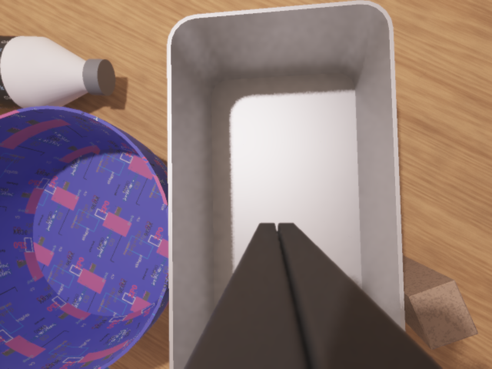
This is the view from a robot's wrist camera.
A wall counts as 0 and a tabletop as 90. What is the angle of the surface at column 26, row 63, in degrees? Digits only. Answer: 63
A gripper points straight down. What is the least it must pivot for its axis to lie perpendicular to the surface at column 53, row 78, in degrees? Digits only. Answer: 36
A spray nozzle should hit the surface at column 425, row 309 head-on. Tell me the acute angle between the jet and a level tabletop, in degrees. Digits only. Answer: 90
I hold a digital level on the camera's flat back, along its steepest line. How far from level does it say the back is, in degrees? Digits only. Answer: 8
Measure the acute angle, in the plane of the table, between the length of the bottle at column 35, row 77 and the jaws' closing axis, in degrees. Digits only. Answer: 5
